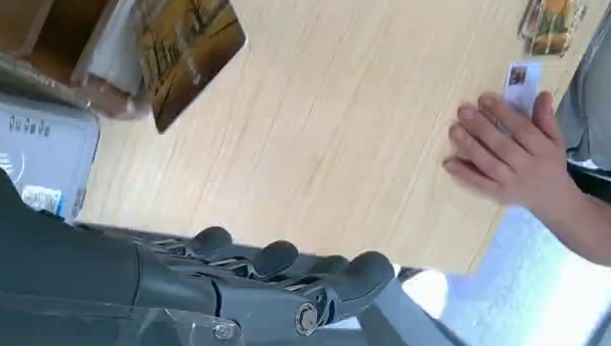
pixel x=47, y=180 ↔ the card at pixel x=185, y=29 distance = 6.6 inches.
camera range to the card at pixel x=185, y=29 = 7.0 inches.
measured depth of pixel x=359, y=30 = 14.8 inches.
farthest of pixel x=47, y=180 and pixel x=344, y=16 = Pixel x=344, y=16.
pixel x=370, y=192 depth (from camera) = 17.8 inches.
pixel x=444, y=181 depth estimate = 19.7 inches.
